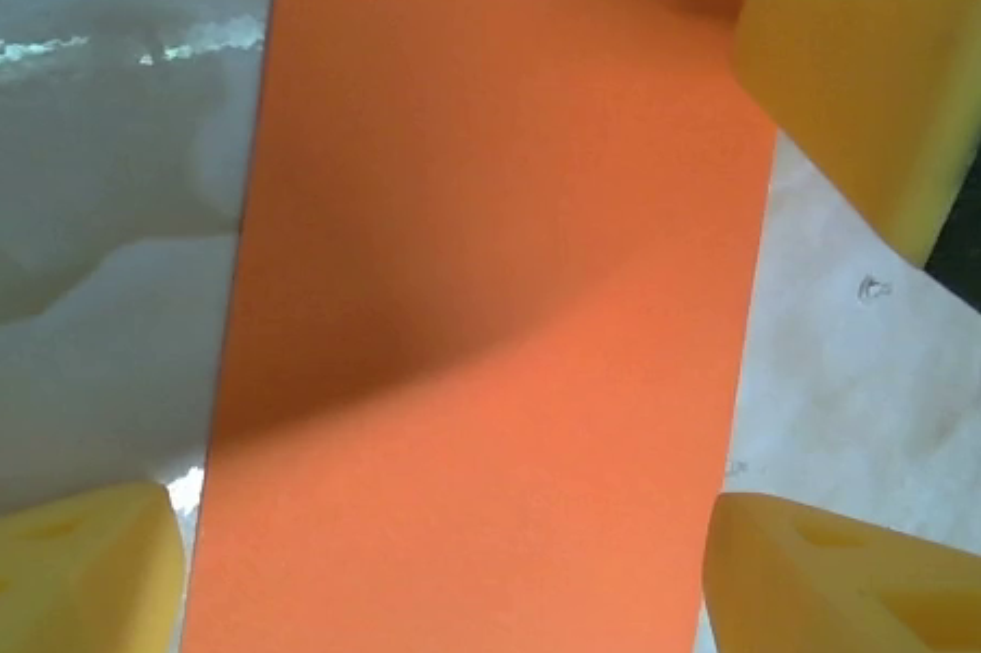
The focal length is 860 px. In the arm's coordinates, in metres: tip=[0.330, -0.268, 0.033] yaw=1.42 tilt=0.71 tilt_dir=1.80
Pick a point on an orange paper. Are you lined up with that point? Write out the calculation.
Orange paper: at (513, 150)
Going straight down, the gripper lands at: (355, 469)
Error right in the picture ≈ 0.023 m
Error up in the picture ≈ 0.039 m
Picture right, in the arm's axes = (cos(yaw), sin(yaw)) = (cos(1.42), sin(1.42)) = (0.150, 0.989)
Picture up, in the arm's axes = (-sin(yaw), cos(yaw)) = (-0.989, 0.150)
Move = error right * picture right + error up * picture up = 0.023 * (0.150, 0.989) + 0.039 * (-0.989, 0.150) = (-0.035, 0.029) m
New position = tip + move = (0.330, -0.268) + (-0.035, 0.029) = (0.295, -0.239) m
Distance to move = sqrt((-0.035)^2 + 0.029^2) = 0.045 m
Lined up (within 0.02 m)? 0.045 >= 0.02, so no
